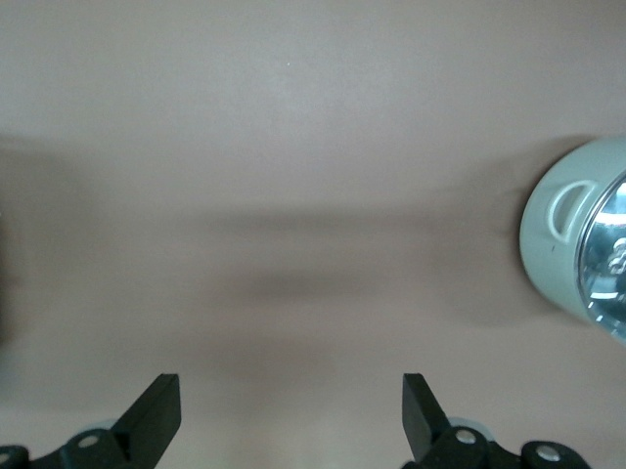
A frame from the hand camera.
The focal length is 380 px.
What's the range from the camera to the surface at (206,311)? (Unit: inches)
Maybe 22 in.

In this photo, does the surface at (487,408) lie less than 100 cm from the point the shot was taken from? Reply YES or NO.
YES

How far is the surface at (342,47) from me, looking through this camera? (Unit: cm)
Around 48 cm.

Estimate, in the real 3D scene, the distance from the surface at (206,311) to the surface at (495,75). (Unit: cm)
It's about 51 cm.

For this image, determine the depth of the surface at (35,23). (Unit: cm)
Maybe 46 cm.

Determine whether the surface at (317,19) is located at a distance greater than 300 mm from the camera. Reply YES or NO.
YES

